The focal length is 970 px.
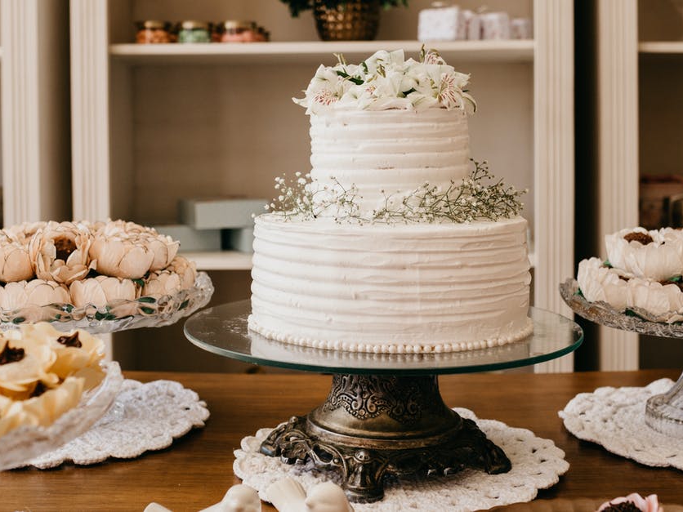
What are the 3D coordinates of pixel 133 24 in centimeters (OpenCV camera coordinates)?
(-53, -59, 249)

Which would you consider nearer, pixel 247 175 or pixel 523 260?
pixel 523 260

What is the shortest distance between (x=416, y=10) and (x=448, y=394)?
1.42 m

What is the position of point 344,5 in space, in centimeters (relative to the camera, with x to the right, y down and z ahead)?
(1, -57, 220)

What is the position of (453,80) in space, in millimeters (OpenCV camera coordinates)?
(128, -202, 1105)

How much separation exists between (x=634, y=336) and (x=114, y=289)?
1.34 meters

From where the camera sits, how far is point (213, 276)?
256 centimetres

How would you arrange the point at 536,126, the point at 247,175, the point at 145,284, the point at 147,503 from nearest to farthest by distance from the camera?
the point at 147,503 → the point at 145,284 → the point at 536,126 → the point at 247,175

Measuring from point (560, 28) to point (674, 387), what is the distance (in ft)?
3.67

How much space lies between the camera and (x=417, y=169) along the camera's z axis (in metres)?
1.08

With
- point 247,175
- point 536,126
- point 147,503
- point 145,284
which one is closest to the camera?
point 147,503

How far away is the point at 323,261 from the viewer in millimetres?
1037

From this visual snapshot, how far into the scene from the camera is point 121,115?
2.39 meters

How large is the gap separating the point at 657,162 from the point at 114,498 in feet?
6.30

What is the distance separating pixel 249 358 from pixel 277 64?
5.25ft

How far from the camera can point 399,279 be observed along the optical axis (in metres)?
1.01

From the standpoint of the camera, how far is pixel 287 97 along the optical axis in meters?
2.53

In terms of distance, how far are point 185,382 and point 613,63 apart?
122 cm

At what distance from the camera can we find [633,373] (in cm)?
145

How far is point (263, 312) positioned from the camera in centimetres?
111

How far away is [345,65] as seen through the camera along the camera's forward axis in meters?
1.15

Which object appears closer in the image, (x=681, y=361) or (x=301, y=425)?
(x=301, y=425)

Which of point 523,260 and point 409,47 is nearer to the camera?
point 523,260
